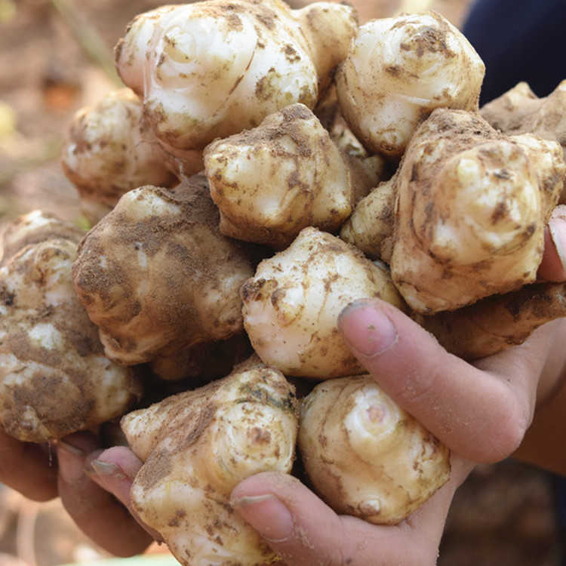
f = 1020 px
How wide does the hand have to open to take the knobby tuber at pixel (161, 274)? -> 0.049 m.
